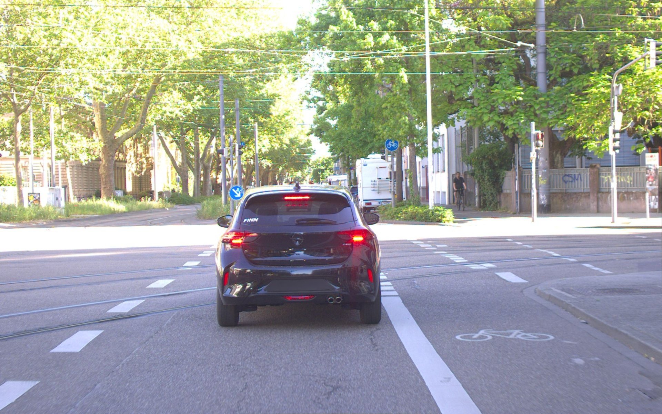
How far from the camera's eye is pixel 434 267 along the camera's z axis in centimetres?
2023

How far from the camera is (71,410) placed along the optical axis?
801 cm

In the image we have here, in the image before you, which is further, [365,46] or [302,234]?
[365,46]

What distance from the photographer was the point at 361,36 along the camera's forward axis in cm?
4575

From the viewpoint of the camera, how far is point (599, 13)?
45.2m

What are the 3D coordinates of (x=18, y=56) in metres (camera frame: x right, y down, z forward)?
(-14.74, -6.93, 56.16)

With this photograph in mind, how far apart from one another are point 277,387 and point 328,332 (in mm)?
3116

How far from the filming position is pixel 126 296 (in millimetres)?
16007

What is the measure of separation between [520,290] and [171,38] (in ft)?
205

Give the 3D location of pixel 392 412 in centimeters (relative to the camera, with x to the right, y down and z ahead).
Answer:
(42, 137, 778)

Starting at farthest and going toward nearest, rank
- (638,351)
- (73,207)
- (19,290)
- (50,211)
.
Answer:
(73,207) > (50,211) > (19,290) > (638,351)

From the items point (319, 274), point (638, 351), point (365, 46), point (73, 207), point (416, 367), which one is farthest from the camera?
point (73, 207)

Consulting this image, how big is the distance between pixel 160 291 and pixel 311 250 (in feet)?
19.3

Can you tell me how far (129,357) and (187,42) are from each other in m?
65.6

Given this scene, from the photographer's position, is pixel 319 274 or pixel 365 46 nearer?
pixel 319 274

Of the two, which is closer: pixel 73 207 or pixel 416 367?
pixel 416 367

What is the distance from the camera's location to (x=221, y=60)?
7966 cm

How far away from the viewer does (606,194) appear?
148 ft

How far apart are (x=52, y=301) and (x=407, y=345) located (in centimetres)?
618

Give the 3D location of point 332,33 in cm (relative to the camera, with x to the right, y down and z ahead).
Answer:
(13, -683, 4792)

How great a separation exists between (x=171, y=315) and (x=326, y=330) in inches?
92.1

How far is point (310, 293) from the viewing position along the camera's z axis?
36.7ft

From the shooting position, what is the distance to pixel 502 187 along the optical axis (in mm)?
52088
